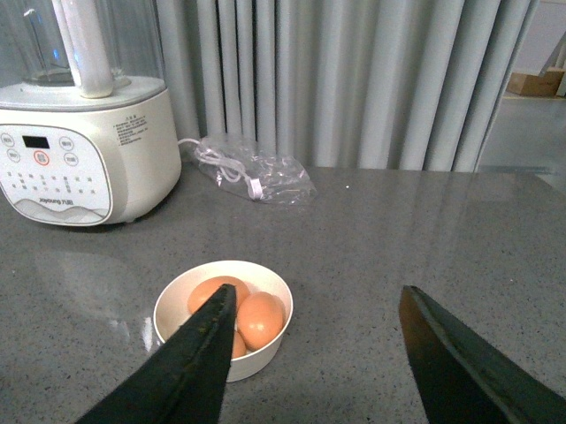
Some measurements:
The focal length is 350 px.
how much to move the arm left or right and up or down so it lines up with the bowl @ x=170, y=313 Roughly 11.0 cm left and 16.3 cm down.
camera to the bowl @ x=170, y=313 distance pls Looks like 31.5 cm.
